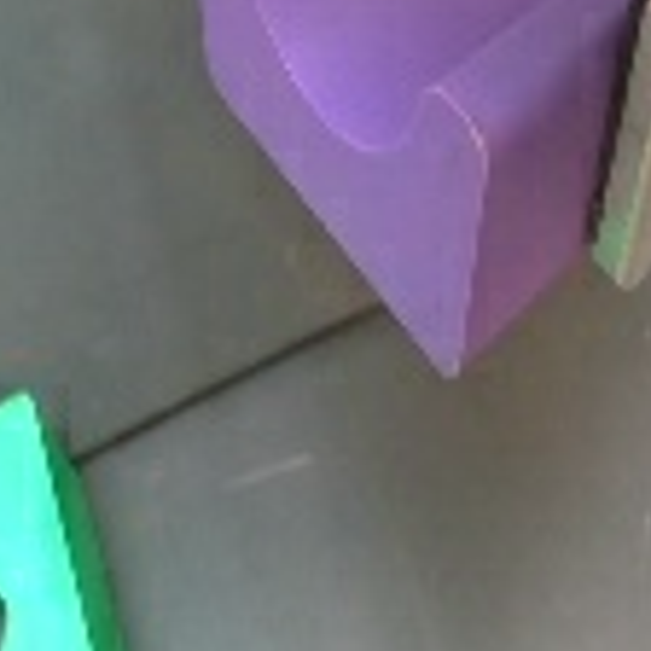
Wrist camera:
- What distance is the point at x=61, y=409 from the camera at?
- 11.8in
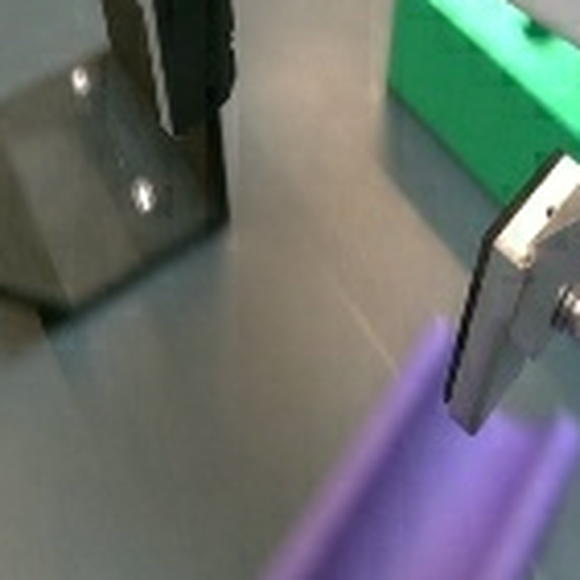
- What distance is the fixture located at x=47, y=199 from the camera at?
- 11.7in
